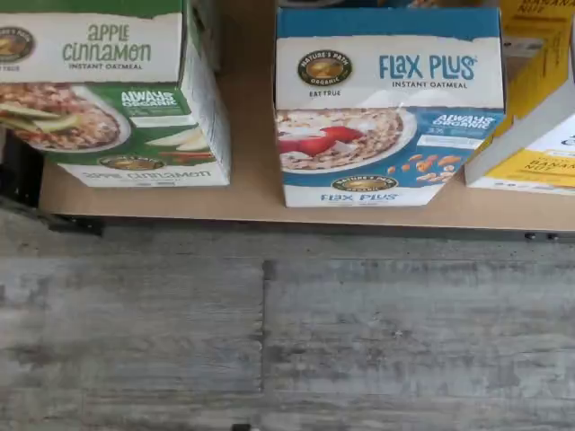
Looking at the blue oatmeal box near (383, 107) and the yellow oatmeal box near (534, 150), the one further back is the yellow oatmeal box.
